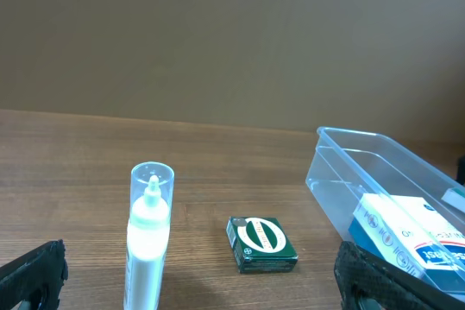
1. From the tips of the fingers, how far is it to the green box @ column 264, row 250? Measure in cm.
roughly 22.8 centimeters
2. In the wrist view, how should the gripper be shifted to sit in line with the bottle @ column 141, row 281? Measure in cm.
4.1 centimeters to the left; 9.2 centimeters down
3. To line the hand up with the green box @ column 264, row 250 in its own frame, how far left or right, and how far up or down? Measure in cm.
6.7 centimeters to the right; 15.2 centimeters down
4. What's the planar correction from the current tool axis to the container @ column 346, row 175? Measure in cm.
19.4 centimeters to the right; 11.6 centimeters down
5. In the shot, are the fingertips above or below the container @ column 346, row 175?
below
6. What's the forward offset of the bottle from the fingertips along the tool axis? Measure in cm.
roughly 6.5 centimeters
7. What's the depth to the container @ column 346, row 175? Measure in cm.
roughly 37.5 centimeters
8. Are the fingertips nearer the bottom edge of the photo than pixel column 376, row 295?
no
